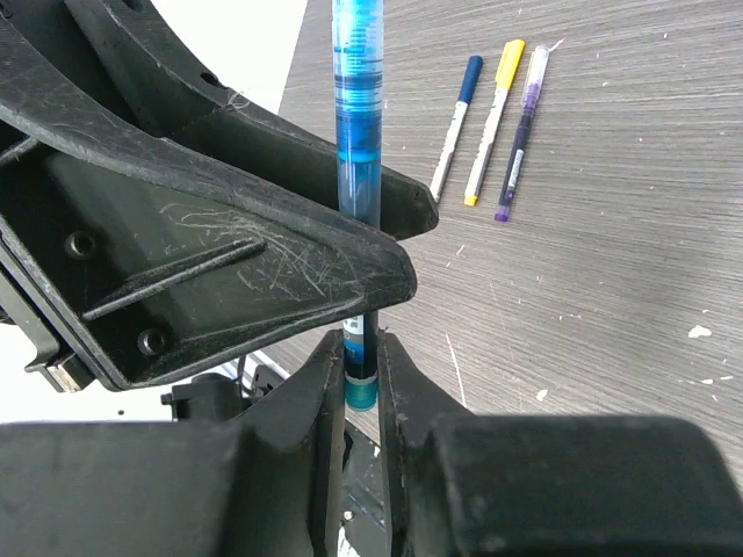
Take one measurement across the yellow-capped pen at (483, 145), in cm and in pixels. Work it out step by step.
Physical size: about 14.0 cm
Edges: (466, 203), (516, 40)
Apparent size = sqrt((516 - 466)^2 + (203 - 40)^2) = 170 px
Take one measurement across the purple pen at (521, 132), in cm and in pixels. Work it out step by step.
Physical size: about 14.6 cm
Edges: (499, 221), (543, 45)
Apparent size = sqrt((543 - 499)^2 + (221 - 45)^2) = 181 px
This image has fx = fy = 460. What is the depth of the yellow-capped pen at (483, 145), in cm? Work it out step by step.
Distance from the camera = focal length * physical size / apparent size = 460 * 14.0 / 170 = 37.9 cm
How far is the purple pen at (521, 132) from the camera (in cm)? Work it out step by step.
Distance from the camera = focal length * physical size / apparent size = 460 * 14.6 / 181 = 37.1 cm
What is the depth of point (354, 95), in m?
0.091
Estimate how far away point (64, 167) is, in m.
0.105
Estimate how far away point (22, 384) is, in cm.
59.8
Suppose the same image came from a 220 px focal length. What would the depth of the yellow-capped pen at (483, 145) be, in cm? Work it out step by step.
Distance from the camera = focal length * physical size / apparent size = 220 * 14.0 / 170 = 18.1 cm
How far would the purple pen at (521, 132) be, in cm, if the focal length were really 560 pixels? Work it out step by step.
Distance from the camera = focal length * physical size / apparent size = 560 * 14.6 / 181 = 45.2 cm
